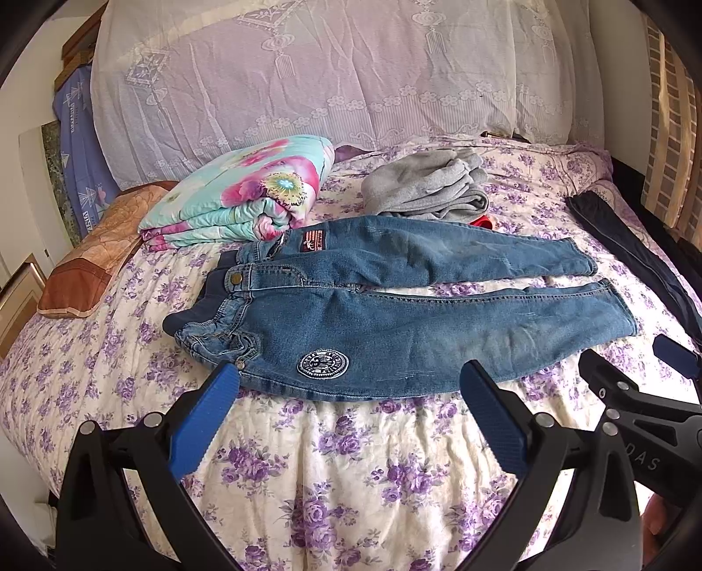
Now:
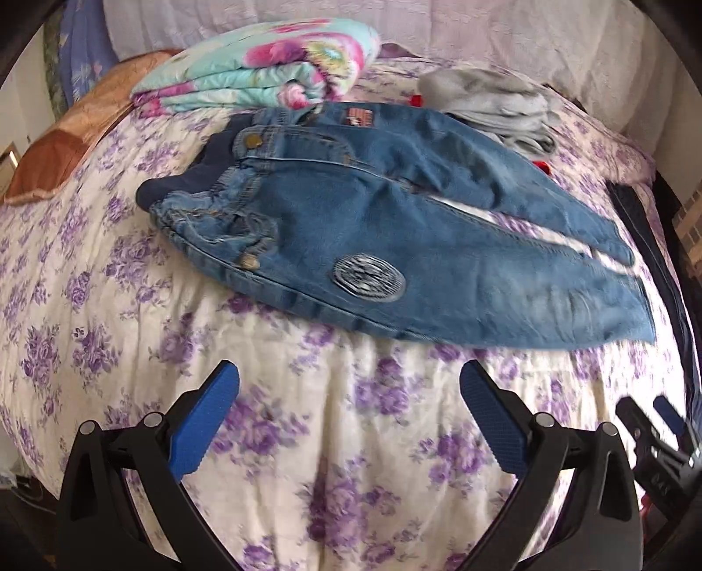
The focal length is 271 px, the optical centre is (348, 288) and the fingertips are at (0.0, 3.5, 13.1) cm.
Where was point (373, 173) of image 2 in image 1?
[323, 287]
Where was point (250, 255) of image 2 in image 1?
[239, 361]
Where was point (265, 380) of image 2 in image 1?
[257, 436]
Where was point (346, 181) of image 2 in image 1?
[305, 297]
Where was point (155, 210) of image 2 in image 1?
[178, 336]
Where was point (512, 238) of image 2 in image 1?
[447, 304]
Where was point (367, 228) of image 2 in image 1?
[324, 330]
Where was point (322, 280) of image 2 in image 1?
[290, 371]
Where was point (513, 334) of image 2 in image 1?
[437, 382]
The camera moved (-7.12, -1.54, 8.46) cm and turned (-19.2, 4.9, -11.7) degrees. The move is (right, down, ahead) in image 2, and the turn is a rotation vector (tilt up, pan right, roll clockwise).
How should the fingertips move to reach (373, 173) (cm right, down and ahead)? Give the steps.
Same point in image 1: (323, 287)
Lens distortion: small
With the camera's turn undone = (323, 287) rotated by (19.2, -4.9, 11.7) degrees = (308, 184)
Parallax in x = 308 − 373 = -65 px
Pixels from centre = 308 − 348 = -40 px
Depth = (focal length × move right − pixels from centre × move ahead) / parallax = (271 × (-7.12) − (-40) × 8.46) / (-65) = (-1929.52 − (-338.4)) / (-65) = -1591.12 / (-65) = 24.5 cm
Right of the camera ≈ 2.4 cm
Down from the camera ≈ -11.2 cm
From the fingertips = (right, down, depth) − fingertips = (2.4, -11.2, 24.5) − (0.0, 3.5, 13.1) = (2.4, -14.7, 11.4) cm
If I closed now, would that point be between the fingertips? no
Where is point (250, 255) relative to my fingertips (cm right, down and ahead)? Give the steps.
Same point in image 1: (239, 361)
Lens distortion: too large to triangulate
Depth by eye ≈ 15.6 cm
Right of the camera ≈ -6.0 cm
Down from the camera ≈ -2.0 cm
From the fingertips = (right, down, depth) − fingertips = (-6.0, -2.0, 15.6) − (0.0, 3.5, 13.1) = (-6.0, -5.5, 2.5) cm
If I closed now, would that point be between the fingertips? no
